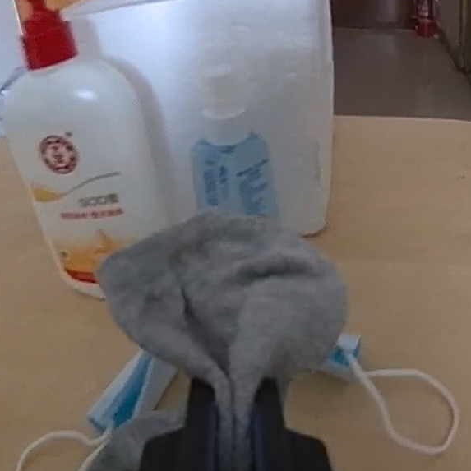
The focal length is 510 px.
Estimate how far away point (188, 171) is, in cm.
29.6
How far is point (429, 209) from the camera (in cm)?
33.9
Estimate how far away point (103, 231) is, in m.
0.270
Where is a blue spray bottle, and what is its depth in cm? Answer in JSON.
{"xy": [233, 162], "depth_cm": 25.8}
